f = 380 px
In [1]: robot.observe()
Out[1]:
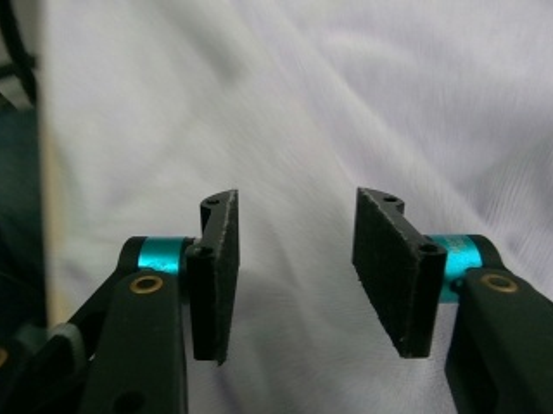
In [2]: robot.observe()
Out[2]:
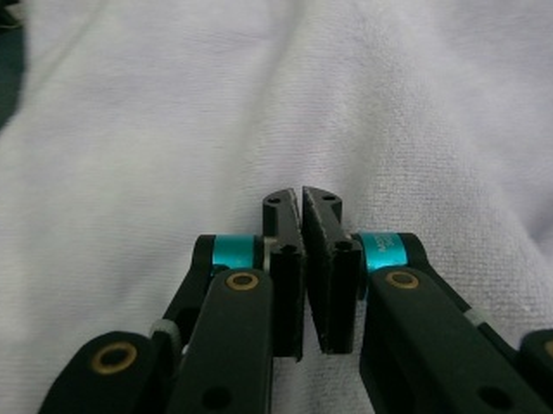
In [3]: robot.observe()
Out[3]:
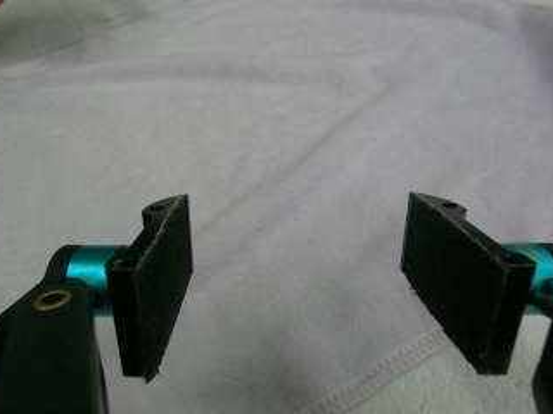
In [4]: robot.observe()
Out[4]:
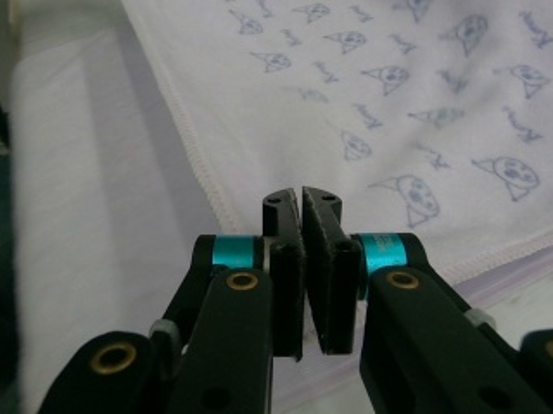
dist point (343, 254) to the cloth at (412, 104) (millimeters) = 173
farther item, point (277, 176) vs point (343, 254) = point (277, 176)
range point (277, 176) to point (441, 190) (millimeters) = 82
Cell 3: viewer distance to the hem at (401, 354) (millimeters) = 133
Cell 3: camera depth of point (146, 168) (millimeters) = 205
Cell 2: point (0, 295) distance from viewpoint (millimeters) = 157
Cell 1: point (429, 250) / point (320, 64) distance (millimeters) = 145
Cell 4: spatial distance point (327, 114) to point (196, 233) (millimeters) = 105
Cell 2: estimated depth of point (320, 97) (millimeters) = 175
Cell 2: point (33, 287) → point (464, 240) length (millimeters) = 173
